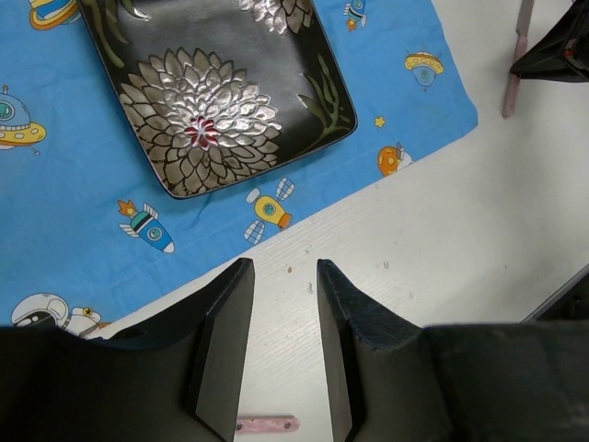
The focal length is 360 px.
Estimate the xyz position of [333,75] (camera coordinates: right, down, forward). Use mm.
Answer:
(35, -142, 341)

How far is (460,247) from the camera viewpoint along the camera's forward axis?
0.422m

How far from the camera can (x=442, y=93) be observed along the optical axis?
0.421 m

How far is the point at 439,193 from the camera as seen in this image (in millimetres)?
413

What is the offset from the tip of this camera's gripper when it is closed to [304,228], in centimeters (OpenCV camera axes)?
(1.3, -1.4, 19.9)

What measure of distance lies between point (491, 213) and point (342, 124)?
0.779ft

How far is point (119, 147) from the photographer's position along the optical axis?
0.942ft

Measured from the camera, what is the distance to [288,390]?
335mm

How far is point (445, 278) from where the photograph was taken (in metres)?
0.411

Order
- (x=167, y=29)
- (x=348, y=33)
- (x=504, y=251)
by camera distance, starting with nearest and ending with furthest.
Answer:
1. (x=167, y=29)
2. (x=348, y=33)
3. (x=504, y=251)

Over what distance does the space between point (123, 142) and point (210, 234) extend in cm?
10.2

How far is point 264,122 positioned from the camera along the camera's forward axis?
0.328 meters

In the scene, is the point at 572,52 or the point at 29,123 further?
the point at 572,52

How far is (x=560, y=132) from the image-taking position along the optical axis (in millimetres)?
500

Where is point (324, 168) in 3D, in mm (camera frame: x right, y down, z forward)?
(27, -57, 359)

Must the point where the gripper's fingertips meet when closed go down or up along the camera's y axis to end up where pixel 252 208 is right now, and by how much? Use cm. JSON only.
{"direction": "up", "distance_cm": 3.2}

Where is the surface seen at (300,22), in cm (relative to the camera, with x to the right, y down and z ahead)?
(0.3, -19.2, 33.7)

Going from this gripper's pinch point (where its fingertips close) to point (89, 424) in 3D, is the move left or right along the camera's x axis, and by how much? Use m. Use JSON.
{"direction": "left", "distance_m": 0.018}

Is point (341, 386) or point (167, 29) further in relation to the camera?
point (167, 29)

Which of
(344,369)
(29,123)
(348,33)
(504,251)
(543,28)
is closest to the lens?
(344,369)

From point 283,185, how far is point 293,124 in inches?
2.24

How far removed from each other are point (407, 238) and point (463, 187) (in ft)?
0.341

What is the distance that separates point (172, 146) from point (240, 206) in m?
0.077

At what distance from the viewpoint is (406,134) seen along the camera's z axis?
1.307ft

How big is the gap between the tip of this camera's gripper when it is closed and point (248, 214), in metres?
0.185

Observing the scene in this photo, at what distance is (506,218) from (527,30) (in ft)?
0.857
